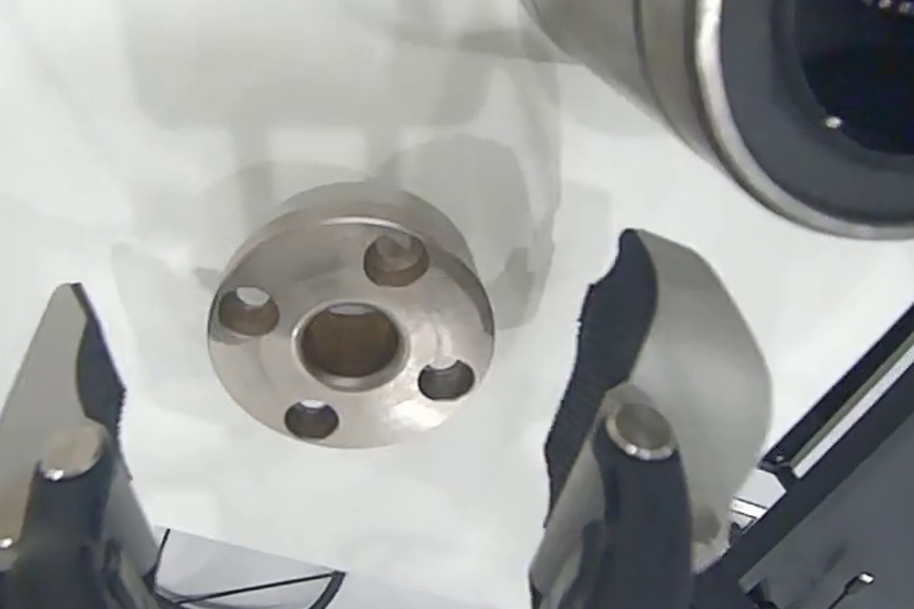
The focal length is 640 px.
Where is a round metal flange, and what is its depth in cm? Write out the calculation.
Position in the image: (350, 337)
Edges: (259, 228), (448, 417)
Size in pixels = sqrt((448 - 259)^2 + (417 - 228)^2) = 267 px
True size: about 5.1 cm
Depth = focal length * true size / size in pixels = 640 * 5.1 / 267 = 12.2 cm
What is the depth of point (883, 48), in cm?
7.1
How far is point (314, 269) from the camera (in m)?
0.109
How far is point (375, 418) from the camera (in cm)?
12.4
